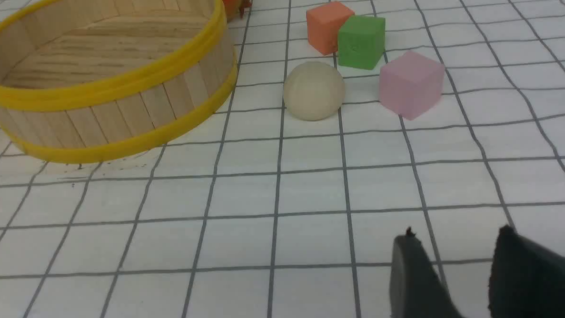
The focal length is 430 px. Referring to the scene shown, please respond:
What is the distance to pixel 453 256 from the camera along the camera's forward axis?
0.805 ft

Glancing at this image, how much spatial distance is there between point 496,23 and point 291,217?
0.30m

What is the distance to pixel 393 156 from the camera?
31.0 cm

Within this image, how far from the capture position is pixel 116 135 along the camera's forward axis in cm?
33.8

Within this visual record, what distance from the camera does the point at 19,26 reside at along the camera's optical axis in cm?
42.4

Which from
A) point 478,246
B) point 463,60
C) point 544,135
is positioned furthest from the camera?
point 463,60

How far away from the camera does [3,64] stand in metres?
0.41

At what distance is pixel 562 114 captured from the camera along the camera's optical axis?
0.32 meters

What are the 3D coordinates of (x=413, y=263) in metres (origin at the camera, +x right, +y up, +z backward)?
(0.029, -0.023, -0.095)

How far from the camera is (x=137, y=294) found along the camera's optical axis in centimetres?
25.9

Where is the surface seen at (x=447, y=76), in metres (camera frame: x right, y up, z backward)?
(0.142, 0.071, -0.373)

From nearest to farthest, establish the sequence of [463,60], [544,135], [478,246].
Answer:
[478,246], [544,135], [463,60]

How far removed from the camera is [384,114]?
34.6 centimetres

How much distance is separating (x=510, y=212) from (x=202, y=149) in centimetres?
22.3

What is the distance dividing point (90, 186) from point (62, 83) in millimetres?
120

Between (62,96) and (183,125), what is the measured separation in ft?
0.30

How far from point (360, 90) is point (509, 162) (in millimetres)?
133

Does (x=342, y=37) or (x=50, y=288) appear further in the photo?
(x=342, y=37)

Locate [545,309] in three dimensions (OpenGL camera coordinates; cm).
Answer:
(5.1, -2.9, -8.4)

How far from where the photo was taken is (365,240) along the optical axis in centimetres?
26.1

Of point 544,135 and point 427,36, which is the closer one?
point 544,135

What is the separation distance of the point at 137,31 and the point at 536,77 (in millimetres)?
377

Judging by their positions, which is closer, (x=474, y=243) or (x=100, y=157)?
(x=474, y=243)
